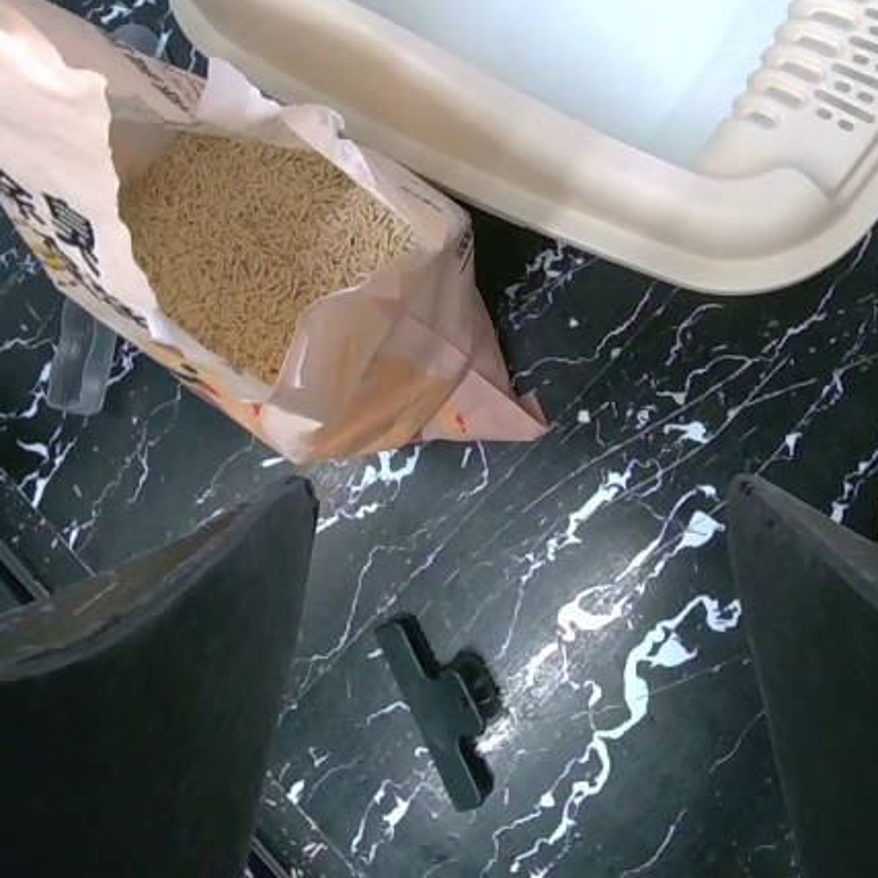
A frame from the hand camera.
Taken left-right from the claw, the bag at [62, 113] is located 11.3 centimetres to the left.
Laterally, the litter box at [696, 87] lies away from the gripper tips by 8.7 centimetres to the right.
